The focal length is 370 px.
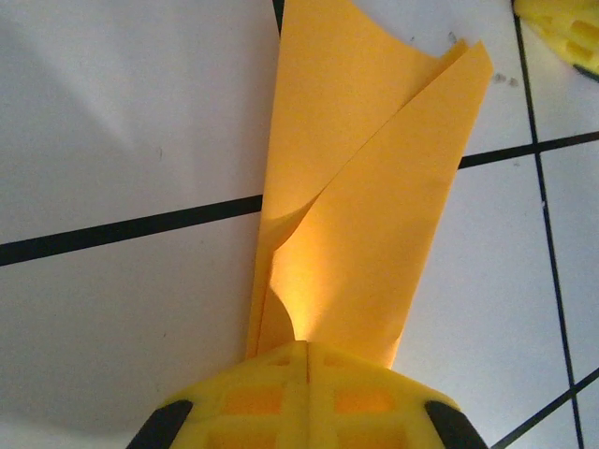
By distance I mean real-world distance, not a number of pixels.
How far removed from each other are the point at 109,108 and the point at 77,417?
63 mm

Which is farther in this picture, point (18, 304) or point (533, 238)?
point (533, 238)

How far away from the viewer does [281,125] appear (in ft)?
0.306

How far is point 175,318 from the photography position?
82mm

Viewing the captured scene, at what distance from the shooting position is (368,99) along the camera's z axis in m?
0.104

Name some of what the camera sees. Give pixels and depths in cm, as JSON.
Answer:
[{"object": "orange-yellow paper", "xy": [374, 187], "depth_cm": 10.4}]

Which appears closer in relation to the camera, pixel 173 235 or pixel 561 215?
pixel 173 235

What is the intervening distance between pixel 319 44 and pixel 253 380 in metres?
0.083

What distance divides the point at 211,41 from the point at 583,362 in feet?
0.609

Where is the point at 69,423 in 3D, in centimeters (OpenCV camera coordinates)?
(-4.5, 3.9, 7.3)

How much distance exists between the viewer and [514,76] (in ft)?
0.452

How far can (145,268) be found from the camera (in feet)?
0.261

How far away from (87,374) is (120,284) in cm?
1.9

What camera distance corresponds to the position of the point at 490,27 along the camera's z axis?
132 mm

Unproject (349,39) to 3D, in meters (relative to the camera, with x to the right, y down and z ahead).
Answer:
(0.014, -0.051, 0.101)

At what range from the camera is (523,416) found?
0.136 metres

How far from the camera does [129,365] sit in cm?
7.8
